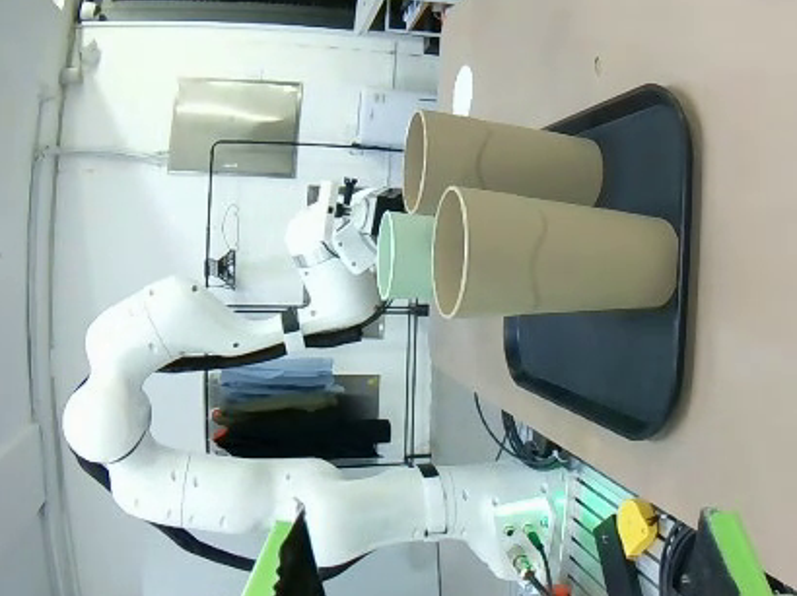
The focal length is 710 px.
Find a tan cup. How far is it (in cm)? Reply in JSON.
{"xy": [450, 150], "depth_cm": 55.2}
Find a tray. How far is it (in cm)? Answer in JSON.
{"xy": [609, 365], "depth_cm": 57.6}
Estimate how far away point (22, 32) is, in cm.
305.0
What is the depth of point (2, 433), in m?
3.176
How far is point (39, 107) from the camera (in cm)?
350.4
